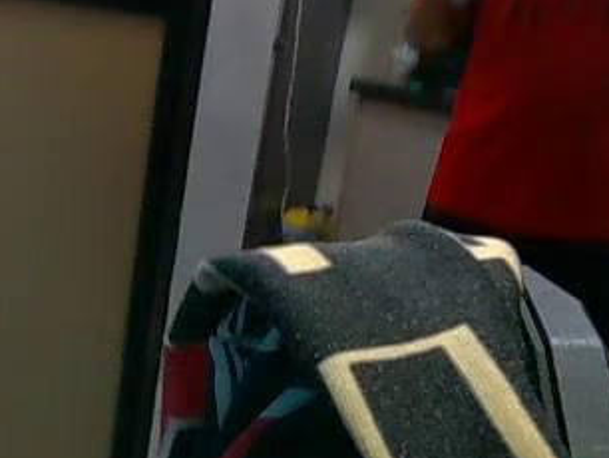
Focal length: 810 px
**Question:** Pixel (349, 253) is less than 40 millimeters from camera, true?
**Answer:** No.

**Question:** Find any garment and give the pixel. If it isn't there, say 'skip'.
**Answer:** (381, 421)

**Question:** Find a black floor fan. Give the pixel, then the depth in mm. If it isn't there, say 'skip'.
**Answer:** skip

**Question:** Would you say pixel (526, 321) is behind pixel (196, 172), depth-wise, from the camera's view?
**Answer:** No.

